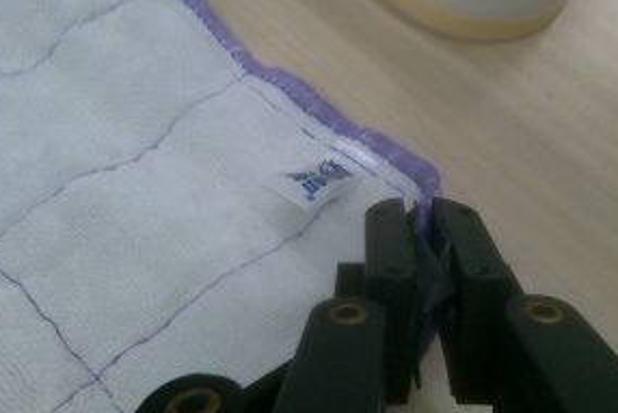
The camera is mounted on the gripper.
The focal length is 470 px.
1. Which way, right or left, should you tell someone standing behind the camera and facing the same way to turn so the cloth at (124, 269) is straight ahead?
Left
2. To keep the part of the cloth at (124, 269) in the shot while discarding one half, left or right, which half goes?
Right
